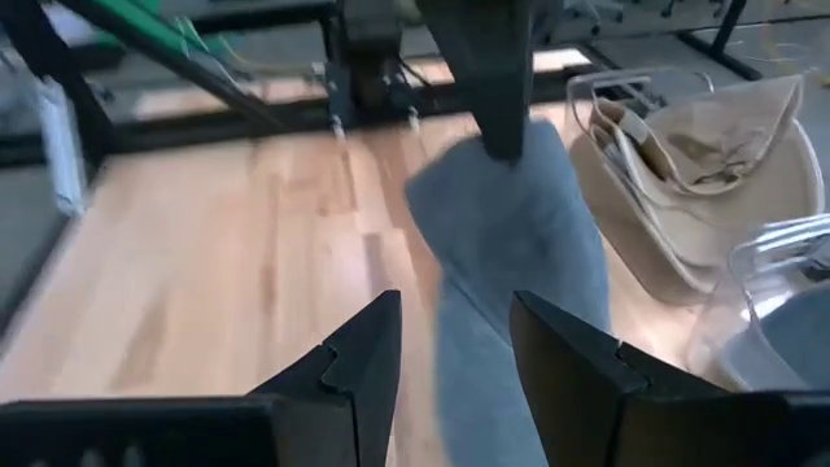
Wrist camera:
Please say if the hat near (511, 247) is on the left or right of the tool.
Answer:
right
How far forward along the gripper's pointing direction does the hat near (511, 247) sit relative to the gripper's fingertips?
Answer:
93 millimeters
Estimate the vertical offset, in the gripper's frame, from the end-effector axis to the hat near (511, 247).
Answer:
down by 21 millimeters
